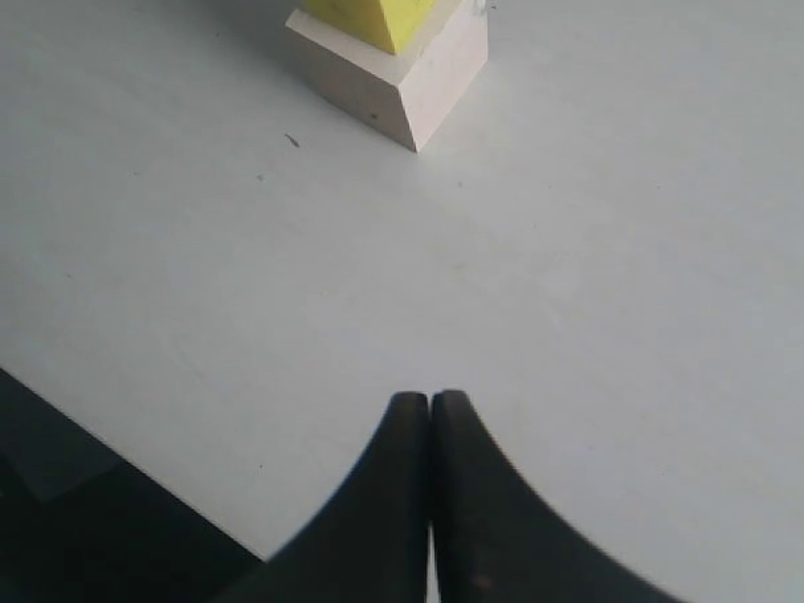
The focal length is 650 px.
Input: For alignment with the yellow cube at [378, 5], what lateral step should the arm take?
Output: left 0.020 m
